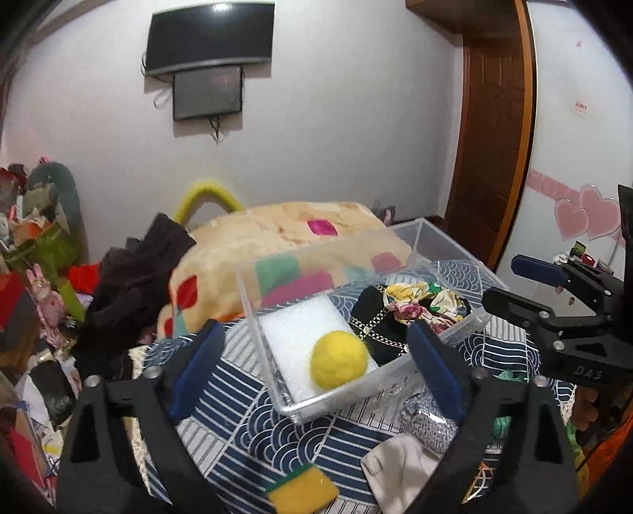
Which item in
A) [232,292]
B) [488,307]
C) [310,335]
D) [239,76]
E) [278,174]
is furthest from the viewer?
[278,174]

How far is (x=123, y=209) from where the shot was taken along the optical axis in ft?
3.69

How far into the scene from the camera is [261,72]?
1.09 m

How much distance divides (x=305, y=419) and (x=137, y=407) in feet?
0.51

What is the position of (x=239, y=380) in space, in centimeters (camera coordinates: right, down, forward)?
(-7.6, 12.3, 20.8)

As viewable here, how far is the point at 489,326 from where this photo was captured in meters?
0.25

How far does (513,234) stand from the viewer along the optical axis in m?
1.04

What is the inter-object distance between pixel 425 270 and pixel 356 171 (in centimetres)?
150.0

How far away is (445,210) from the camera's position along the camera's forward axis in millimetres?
2155

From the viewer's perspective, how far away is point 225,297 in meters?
0.50

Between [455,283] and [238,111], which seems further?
[238,111]

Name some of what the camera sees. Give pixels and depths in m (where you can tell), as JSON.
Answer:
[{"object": "beige cloth", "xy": [396, 471]}, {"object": "clear plastic box", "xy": [443, 241]}, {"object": "patchwork blanket", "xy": [301, 237], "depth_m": 0.728}, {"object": "yellow-green sponge", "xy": [303, 490]}, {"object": "white foam block", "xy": [301, 328], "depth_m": 0.227}, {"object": "silver mesh pouch", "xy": [429, 425]}]

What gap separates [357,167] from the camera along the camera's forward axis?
1.67 metres

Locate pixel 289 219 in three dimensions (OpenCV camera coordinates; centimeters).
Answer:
(-9.0, -12.0, 80.3)

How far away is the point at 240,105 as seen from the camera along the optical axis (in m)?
1.10

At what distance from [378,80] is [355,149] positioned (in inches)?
22.20

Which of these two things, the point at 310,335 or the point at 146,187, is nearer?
the point at 310,335

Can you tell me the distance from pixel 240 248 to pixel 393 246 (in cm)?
39.5
